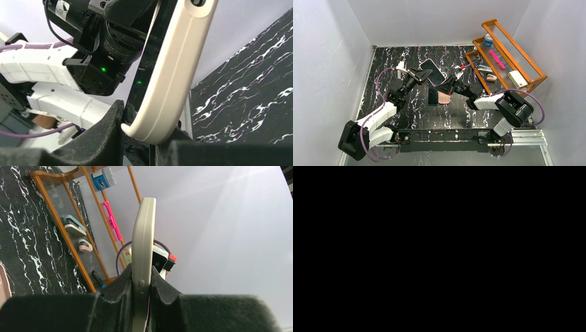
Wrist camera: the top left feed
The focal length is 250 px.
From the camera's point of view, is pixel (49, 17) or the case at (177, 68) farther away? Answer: pixel (49, 17)
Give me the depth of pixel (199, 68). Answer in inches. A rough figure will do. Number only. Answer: 28
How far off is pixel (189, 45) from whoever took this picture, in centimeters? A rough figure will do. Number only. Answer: 8
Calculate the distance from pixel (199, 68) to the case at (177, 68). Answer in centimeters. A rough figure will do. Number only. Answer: 65
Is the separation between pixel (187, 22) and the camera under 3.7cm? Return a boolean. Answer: false
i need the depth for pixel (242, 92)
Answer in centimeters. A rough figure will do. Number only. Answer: 52
